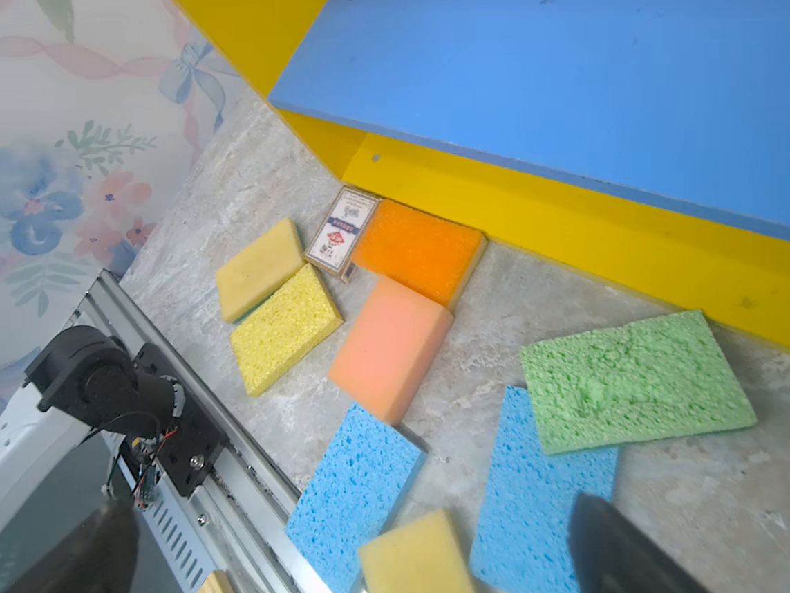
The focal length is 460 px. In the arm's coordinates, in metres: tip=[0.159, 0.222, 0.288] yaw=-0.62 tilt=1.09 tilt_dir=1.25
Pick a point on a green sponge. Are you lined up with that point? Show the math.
Green sponge: at (633, 382)
Going straight down, the gripper lands at: (507, 539)
Offset right in the image: about 0.067 m
Offset up in the image: about 0.081 m
Image right, in the arm's axes = (cos(yaw), sin(yaw)) = (cos(-0.62), sin(-0.62)) = (0.814, -0.581)
Image up, in the arm's axes = (-sin(yaw), cos(yaw)) = (0.581, 0.814)
Move = offset right * image right + offset up * image up = 0.067 * (0.814, -0.581) + 0.081 * (0.581, 0.814) = (0.102, 0.027) m
Goal = tip + move = (0.159, 0.222) + (0.102, 0.027) = (0.261, 0.249) m
Distance to move = sqrt(0.102^2 + 0.027^2) = 0.106 m
Lined up (within 0.02 m)? 0.106 >= 0.02, so no
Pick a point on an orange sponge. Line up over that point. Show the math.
Orange sponge: at (417, 250)
Going straight down, the gripper lands at: (507, 539)
Offset right in the image: about -0.071 m
Offset up in the image: about 0.220 m
Image right, in the arm's axes = (cos(yaw), sin(yaw)) = (cos(-0.62), sin(-0.62)) = (0.814, -0.581)
Image up, in the arm's axes = (-sin(yaw), cos(yaw)) = (0.581, 0.814)
Move = offset right * image right + offset up * image up = -0.071 * (0.814, -0.581) + 0.220 * (0.581, 0.814) = (0.070, 0.220) m
Goal = tip + move = (0.159, 0.222) + (0.070, 0.220) = (0.229, 0.442) m
Distance to move = sqrt(0.070^2 + 0.220^2) = 0.231 m
Lined up already (within 0.02 m)? 0.231 >= 0.02, so no
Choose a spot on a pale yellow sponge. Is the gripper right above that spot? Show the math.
Pale yellow sponge: at (297, 316)
Going straight down, the gripper lands at: (507, 539)
Offset right in the image: about -0.207 m
Offset up in the image: about 0.193 m
Image right, in the arm's axes = (cos(yaw), sin(yaw)) = (cos(-0.62), sin(-0.62)) = (0.814, -0.581)
Image up, in the arm's axes = (-sin(yaw), cos(yaw)) = (0.581, 0.814)
Move = offset right * image right + offset up * image up = -0.207 * (0.814, -0.581) + 0.193 * (0.581, 0.814) = (-0.056, 0.277) m
Goal = tip + move = (0.159, 0.222) + (-0.056, 0.277) = (0.103, 0.499) m
Distance to move = sqrt((-0.056)^2 + 0.277^2) = 0.283 m
Lined up (within 0.02 m)? 0.283 >= 0.02, so no
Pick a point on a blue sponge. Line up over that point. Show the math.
Blue sponge: at (370, 463)
Going straight down, the gripper lands at: (507, 539)
Offset right in the image: about -0.131 m
Offset up in the image: about 0.056 m
Image right, in the arm's axes = (cos(yaw), sin(yaw)) = (cos(-0.62), sin(-0.62)) = (0.814, -0.581)
Image up, in the arm's axes = (-sin(yaw), cos(yaw)) = (0.581, 0.814)
Move = offset right * image right + offset up * image up = -0.131 * (0.814, -0.581) + 0.056 * (0.581, 0.814) = (-0.074, 0.122) m
Goal = tip + move = (0.159, 0.222) + (-0.074, 0.122) = (0.085, 0.344) m
Distance to move = sqrt((-0.074)^2 + 0.122^2) = 0.143 m
Lined up already (within 0.02 m)? 0.143 >= 0.02, so no
